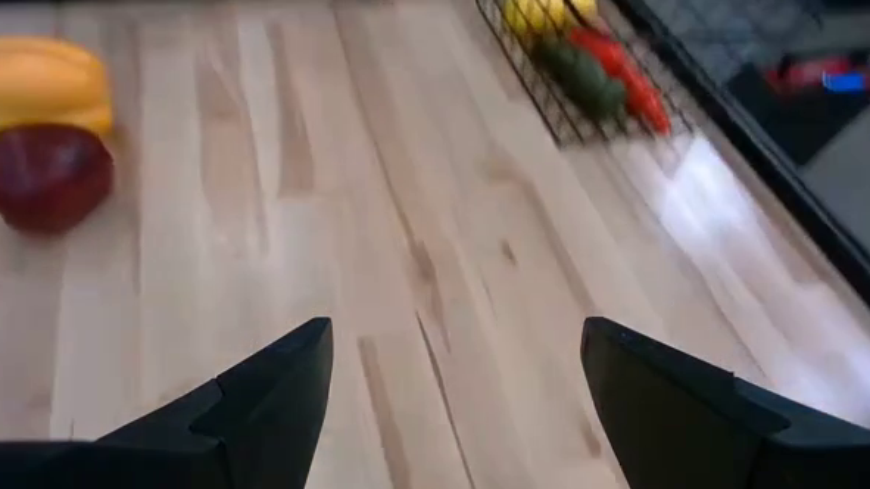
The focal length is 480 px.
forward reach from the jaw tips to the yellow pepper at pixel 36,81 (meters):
0.245
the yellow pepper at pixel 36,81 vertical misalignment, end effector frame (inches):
up: 2.2
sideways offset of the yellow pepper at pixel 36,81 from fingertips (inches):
left: 10.7
